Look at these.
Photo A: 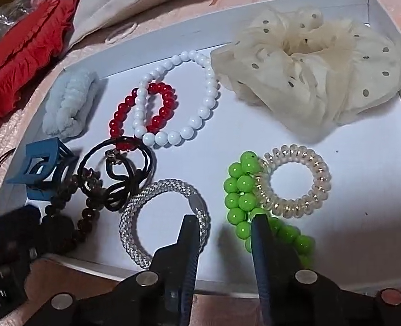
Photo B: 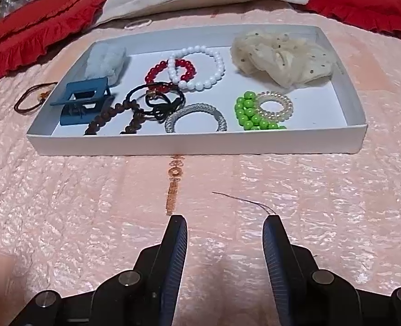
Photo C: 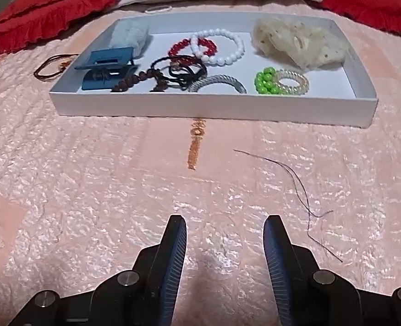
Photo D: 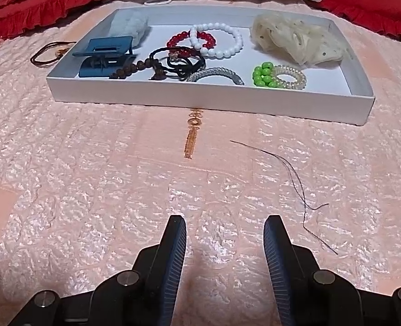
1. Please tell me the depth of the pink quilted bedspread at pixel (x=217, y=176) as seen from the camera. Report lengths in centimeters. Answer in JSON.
{"value_cm": 21.1}
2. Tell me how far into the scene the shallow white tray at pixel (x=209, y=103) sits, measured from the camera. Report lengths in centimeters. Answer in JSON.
{"value_cm": 25.9}
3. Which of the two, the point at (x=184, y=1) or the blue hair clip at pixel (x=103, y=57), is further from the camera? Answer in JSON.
{"value": "point at (x=184, y=1)"}
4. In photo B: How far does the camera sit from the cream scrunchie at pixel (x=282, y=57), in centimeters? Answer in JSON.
{"value_cm": 28.8}
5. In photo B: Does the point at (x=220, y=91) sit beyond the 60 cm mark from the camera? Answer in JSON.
{"value": false}
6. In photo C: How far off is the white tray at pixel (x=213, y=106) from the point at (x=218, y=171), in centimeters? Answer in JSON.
{"value_cm": 6.6}
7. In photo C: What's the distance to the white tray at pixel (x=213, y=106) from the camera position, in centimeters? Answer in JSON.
{"value_cm": 25.3}
